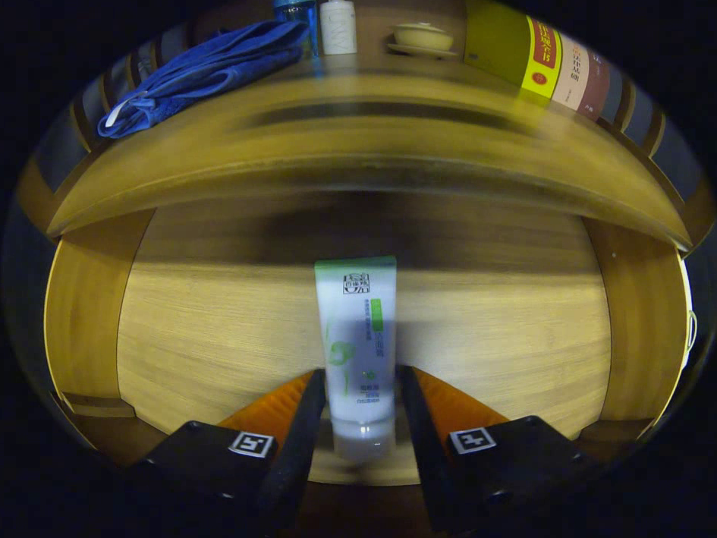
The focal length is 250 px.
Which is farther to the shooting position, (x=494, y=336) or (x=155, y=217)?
(x=155, y=217)

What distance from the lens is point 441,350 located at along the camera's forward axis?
0.150 metres

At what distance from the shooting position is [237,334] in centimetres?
15.7

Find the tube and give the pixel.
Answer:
(358,341)

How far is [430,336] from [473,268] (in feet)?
0.226

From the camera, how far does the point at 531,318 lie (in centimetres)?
15.7

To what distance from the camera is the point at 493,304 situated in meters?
0.164

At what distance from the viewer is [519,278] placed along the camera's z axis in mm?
171

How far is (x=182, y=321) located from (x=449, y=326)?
0.205m

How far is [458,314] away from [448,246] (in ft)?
0.199

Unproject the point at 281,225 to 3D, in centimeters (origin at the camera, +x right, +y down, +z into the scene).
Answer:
(-6.2, -4.1, 19.3)

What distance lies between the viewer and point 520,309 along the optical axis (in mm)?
161

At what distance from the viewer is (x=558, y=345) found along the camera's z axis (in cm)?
14.5

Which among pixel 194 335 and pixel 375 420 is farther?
pixel 194 335

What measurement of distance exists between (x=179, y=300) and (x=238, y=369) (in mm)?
86

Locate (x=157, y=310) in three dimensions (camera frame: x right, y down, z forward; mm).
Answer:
(-179, 40, 164)

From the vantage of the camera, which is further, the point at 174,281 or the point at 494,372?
the point at 174,281

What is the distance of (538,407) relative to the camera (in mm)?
126
